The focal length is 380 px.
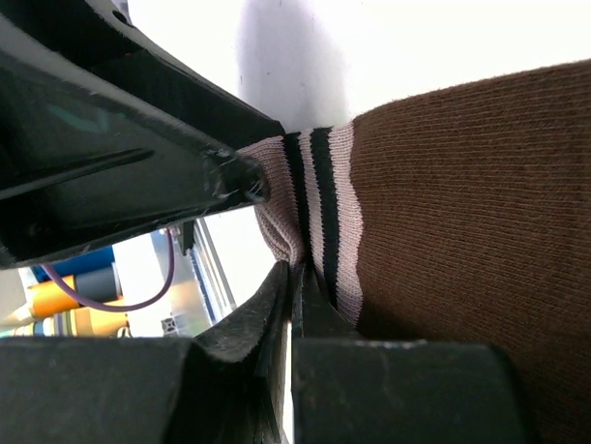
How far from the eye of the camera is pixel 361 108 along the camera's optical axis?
10.7 cm

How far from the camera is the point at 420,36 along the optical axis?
8.3 centimetres

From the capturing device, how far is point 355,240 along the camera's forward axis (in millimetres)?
111

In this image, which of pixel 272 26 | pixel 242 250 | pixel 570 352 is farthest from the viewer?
pixel 242 250

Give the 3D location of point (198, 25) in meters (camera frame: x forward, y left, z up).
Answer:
(0.234, 0.059, 0.120)

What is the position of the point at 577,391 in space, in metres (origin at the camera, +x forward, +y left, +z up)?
(0.060, -0.047, -0.028)

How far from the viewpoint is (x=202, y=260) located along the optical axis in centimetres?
37.4

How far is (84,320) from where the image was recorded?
227.4cm

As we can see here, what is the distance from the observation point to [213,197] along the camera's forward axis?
0.118 meters

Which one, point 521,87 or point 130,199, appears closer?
point 521,87

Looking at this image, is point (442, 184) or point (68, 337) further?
point (442, 184)

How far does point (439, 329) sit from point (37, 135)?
123 mm

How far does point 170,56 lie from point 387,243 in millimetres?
114

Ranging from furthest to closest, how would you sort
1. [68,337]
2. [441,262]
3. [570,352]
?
[441,262] → [570,352] → [68,337]

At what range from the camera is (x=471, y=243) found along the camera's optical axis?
0.242 feet

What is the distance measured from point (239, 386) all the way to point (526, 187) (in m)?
0.056

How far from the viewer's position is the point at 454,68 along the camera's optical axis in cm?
7.7

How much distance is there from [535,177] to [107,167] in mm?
110

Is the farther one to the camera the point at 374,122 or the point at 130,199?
the point at 130,199

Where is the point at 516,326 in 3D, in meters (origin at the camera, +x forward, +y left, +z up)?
(0.068, -0.041, -0.019)

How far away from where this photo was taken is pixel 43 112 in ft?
0.359

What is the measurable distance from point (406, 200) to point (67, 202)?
10.5cm
